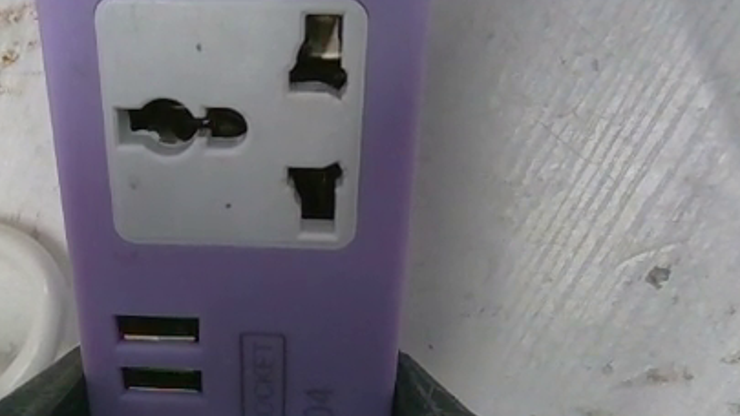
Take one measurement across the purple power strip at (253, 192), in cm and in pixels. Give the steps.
Real size ≈ 4.7 cm
Endpoints: (63, 192), (410, 192)
Apparent size = 410 − 63 = 347 px
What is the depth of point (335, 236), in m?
0.109
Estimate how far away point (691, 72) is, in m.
0.130
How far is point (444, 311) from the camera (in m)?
0.153
